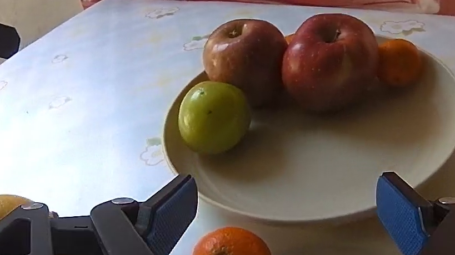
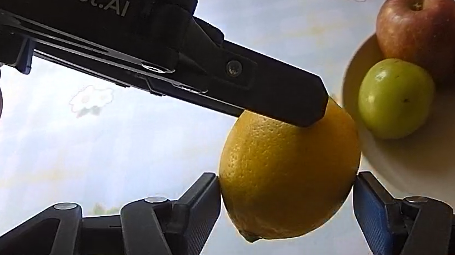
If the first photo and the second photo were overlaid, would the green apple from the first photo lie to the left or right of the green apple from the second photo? Left
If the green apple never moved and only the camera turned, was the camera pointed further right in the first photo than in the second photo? Yes
